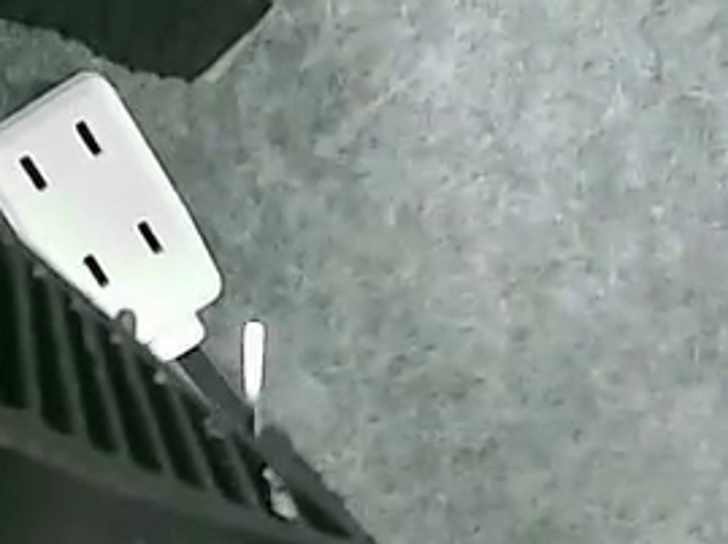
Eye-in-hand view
Q: Check whether the distance from the camera to the white plastic socket block at (x=101, y=204) exceeds 52 centimetres.
A: no
Q: Check whether the distance from the camera to the grey felt counter at (x=650, y=531) exceeds 24 centimetres.
A: yes
Q: Check whether the distance from the camera to the spot at pixel (x=388, y=461) exceeds 50 centimetres.
A: no
